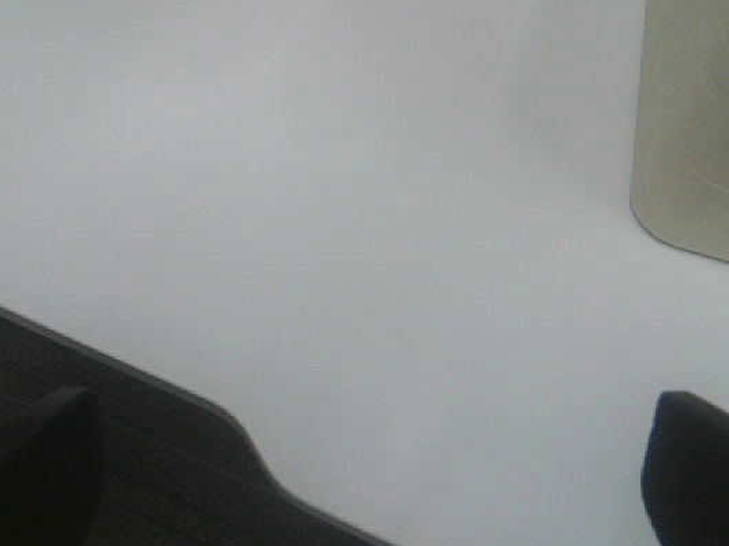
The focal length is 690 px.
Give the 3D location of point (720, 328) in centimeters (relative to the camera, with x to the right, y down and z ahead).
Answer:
(20.2, 3.1, 39.5)

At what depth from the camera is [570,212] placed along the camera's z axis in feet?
1.411

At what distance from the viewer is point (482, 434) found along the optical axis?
13.62 inches

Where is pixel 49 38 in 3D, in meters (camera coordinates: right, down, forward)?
(-0.209, -0.156, 0.464)

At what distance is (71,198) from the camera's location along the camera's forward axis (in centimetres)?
39.7

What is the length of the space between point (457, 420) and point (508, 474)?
3.5 cm

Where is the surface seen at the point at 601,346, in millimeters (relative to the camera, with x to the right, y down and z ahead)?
(130, 40, 380)

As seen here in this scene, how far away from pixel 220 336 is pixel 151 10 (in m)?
0.263

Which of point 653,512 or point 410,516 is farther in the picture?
point 410,516

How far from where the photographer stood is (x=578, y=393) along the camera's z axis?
36.3 cm

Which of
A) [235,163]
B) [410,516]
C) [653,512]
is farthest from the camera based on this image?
[235,163]

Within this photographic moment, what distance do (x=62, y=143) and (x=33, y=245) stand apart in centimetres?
7.4

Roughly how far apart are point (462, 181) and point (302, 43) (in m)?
0.157

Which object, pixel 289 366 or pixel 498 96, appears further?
pixel 498 96

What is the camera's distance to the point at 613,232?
425 millimetres

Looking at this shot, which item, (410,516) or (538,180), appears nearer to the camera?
(410,516)

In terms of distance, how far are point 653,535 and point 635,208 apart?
190mm

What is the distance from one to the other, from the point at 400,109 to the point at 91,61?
20.4 cm

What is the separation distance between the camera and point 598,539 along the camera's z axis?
0.324 meters

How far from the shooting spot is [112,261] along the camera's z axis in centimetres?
37.8

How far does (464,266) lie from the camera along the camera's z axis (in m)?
0.400

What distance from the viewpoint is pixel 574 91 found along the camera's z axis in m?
0.487

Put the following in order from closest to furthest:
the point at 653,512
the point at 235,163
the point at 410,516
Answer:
the point at 653,512 < the point at 410,516 < the point at 235,163
